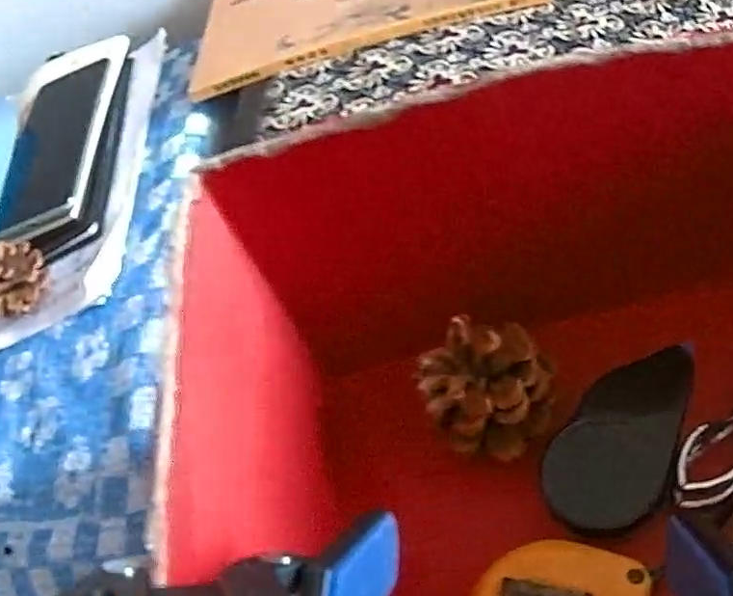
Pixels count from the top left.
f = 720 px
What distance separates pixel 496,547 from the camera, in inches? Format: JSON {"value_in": 9.3}
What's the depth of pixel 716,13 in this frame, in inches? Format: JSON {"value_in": 14.7}
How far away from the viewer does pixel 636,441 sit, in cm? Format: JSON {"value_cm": 23.1}
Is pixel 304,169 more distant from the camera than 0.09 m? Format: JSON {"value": true}
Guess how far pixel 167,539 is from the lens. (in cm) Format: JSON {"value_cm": 14.4}
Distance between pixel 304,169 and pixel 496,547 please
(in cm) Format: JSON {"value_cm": 14.2}
